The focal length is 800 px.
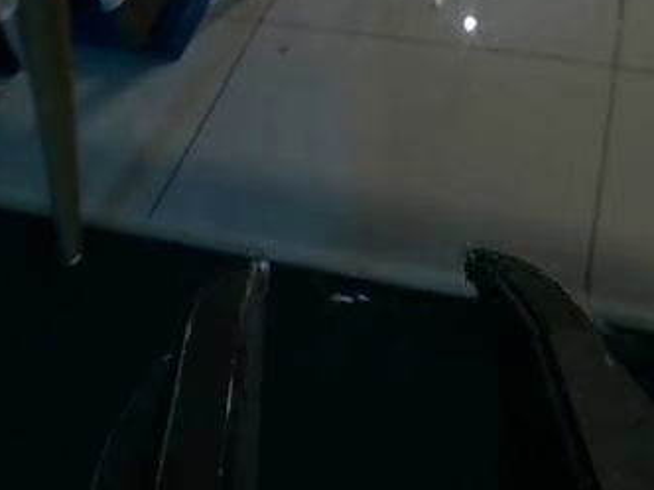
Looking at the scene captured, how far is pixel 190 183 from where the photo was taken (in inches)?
42.61

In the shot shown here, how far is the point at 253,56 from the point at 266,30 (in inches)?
2.41

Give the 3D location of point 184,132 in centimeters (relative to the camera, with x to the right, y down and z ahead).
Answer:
(-20.2, -16.0, 114.2)

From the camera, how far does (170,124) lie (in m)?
1.156

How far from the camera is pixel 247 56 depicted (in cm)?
122.7

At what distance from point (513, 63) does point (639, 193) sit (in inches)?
10.92

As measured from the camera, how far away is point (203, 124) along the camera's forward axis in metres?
1.148

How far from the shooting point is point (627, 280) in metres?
0.928

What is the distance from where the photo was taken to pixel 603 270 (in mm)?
938

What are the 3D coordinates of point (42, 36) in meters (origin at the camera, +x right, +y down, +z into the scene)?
(-0.278, -0.204, 0.774)

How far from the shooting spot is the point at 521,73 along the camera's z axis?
1.138 meters

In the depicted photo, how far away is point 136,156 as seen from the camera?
3.689 feet

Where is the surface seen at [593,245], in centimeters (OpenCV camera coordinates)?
(31.4, -0.1, 96.1)

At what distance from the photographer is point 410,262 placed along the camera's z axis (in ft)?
3.183
